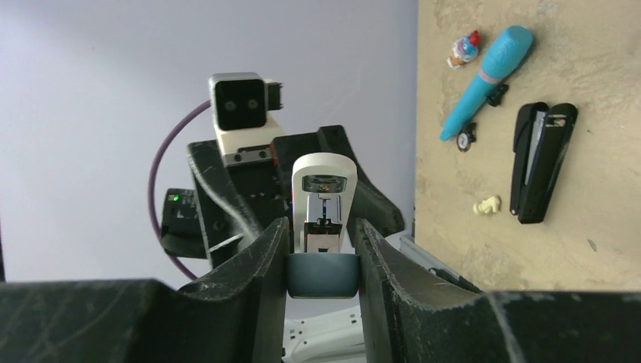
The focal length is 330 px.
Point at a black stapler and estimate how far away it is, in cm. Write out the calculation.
Pixel: (543, 121)
Opposite edges: (515, 215), (550, 107)
Span in pixels = sqrt((550 - 515)^2 + (215 - 107)^2) = 114 px
Actual span: about 14.1 cm
Distance = focal length * actual span / span in pixels = 330 * 14.1 / 114 = 40.8 cm
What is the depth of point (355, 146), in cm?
80.6
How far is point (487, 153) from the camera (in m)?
0.523
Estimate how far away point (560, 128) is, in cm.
37.4
